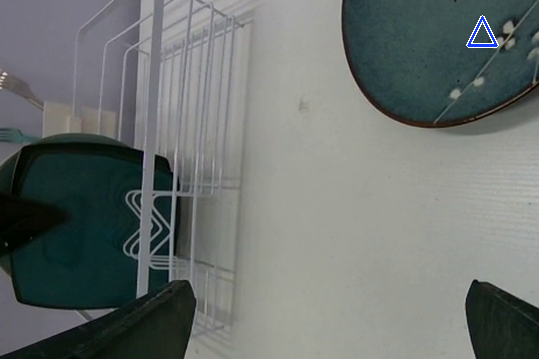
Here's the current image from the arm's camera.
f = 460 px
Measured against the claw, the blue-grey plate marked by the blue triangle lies right.
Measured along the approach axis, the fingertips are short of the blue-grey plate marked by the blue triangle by 20 cm.
